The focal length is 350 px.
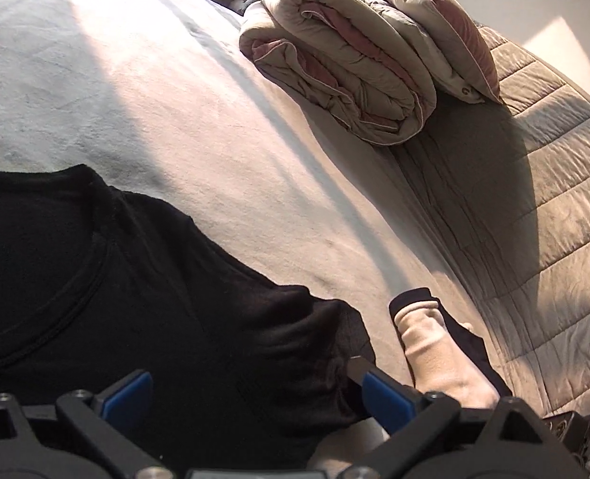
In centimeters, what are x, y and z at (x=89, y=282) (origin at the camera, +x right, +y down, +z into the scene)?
(-10.9, 2.0, 16.5)

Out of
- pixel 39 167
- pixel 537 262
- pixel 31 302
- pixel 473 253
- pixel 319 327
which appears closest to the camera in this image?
pixel 31 302

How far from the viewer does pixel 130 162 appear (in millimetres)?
257

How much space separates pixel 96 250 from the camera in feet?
0.601

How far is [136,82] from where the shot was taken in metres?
0.339

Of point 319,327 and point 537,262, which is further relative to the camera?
point 537,262

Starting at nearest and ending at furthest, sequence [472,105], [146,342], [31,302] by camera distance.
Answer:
[31,302] → [146,342] → [472,105]

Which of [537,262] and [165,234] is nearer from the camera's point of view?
[165,234]

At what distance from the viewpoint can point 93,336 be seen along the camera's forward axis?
149mm

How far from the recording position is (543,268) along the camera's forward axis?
645 mm

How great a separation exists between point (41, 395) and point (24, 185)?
13.0cm

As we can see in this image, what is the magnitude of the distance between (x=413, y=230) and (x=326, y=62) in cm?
42.4

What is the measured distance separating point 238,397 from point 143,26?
0.564 m

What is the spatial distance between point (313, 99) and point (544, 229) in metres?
0.611

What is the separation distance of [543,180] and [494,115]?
0.251 m

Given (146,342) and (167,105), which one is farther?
(167,105)

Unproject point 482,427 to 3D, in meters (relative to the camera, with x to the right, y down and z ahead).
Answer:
(0.054, 0.049, 0.077)

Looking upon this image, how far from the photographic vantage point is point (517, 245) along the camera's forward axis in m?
0.702

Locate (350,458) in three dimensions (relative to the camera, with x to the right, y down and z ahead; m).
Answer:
(0.046, 0.162, 0.228)

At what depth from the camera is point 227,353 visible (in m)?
0.205

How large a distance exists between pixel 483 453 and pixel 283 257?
267mm

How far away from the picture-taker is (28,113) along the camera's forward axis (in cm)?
20.9

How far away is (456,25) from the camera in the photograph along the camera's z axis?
668mm
